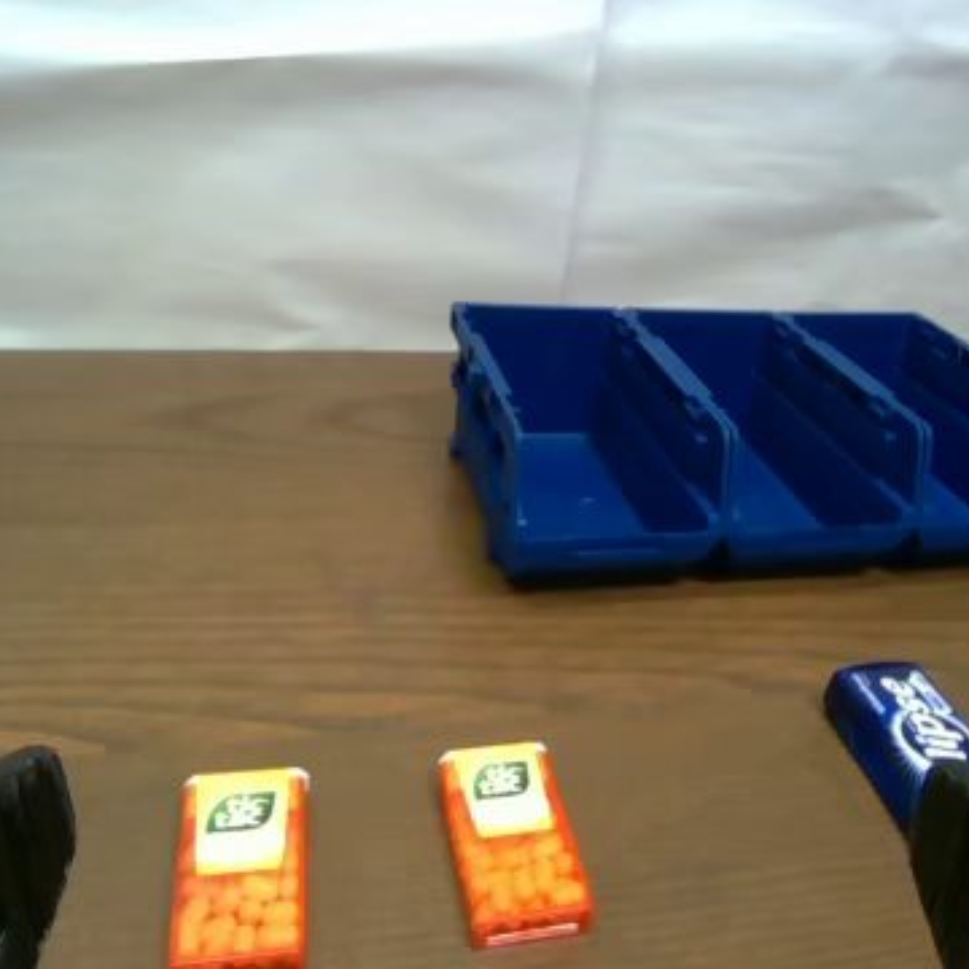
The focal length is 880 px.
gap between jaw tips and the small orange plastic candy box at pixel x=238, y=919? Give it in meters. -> 0.182 meters
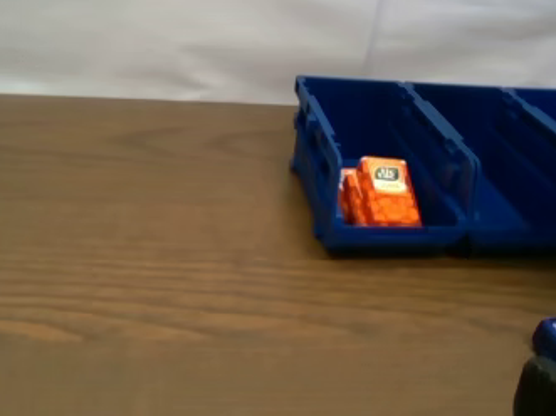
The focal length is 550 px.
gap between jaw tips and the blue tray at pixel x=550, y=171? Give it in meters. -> 0.418 meters
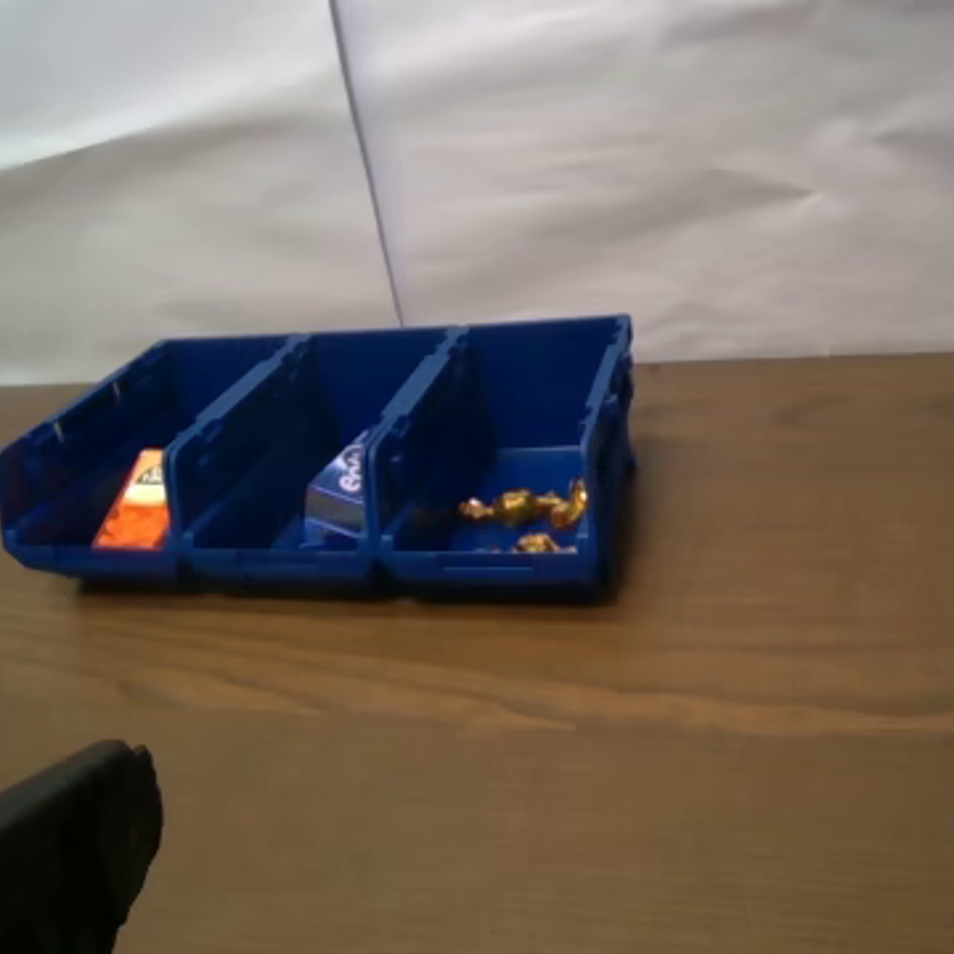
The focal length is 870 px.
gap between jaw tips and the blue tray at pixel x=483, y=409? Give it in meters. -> 0.405 meters
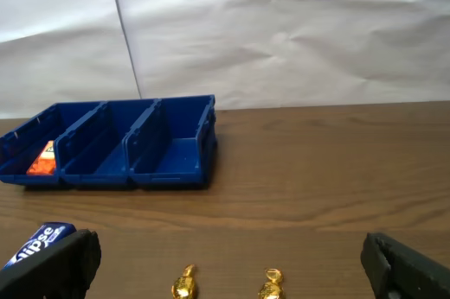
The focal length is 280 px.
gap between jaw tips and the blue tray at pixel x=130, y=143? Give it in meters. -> 0.309 meters
